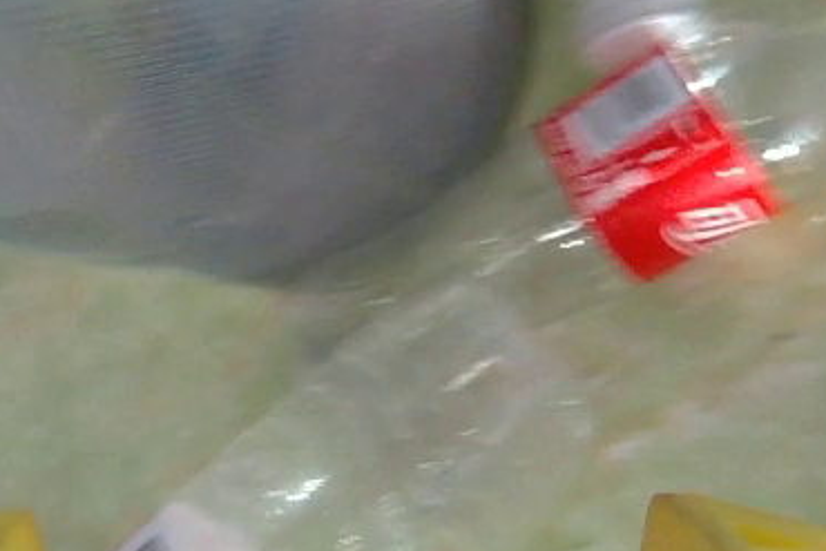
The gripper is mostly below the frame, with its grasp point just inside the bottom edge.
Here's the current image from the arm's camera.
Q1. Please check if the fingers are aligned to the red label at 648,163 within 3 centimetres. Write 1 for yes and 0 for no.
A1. 0

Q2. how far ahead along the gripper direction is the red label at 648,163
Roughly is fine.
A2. 15 centimetres

